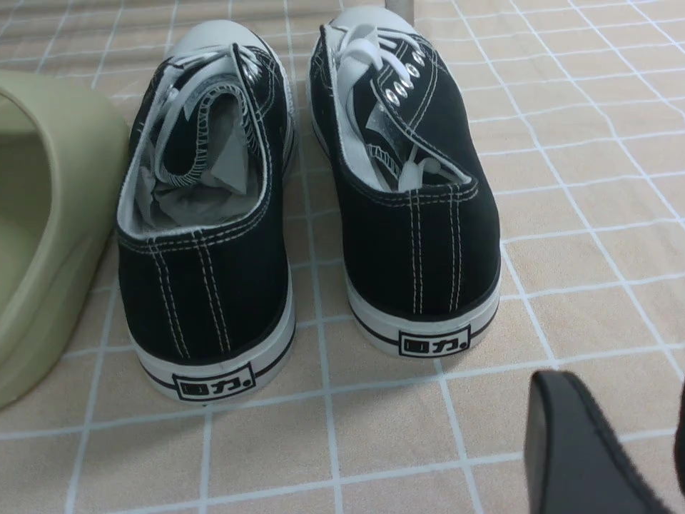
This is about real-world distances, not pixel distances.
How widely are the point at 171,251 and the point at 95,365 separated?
0.321 ft

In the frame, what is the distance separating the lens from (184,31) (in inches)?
21.48

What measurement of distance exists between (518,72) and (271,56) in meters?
0.186

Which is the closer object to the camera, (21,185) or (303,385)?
(303,385)

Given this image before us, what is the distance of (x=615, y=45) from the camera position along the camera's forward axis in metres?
0.483

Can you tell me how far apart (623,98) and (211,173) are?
0.285 m

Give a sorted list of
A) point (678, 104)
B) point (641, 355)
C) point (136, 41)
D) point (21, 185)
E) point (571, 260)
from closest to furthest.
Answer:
point (641, 355)
point (571, 260)
point (21, 185)
point (678, 104)
point (136, 41)

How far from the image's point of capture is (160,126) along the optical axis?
0.298m

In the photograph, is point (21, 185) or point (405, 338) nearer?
point (405, 338)

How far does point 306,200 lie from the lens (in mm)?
365

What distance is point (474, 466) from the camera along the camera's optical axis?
0.239 metres

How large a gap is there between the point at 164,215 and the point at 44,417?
9.5 centimetres

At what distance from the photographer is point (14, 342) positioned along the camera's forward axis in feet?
0.873

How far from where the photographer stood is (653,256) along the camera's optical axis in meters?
0.315

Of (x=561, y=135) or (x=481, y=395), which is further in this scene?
(x=561, y=135)

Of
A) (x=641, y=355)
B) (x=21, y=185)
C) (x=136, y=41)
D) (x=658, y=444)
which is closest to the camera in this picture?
(x=658, y=444)

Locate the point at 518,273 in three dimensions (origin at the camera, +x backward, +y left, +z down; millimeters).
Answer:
(-313, -86, 8)

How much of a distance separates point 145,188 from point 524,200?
0.199m

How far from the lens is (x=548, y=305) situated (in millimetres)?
295

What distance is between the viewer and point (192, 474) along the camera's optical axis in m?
0.245

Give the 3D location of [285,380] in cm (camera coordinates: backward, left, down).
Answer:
(-27.4, 2.4, 5.2)

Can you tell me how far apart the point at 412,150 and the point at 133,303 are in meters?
0.124

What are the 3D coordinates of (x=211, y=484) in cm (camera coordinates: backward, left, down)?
(-24.1, 4.8, 8.4)
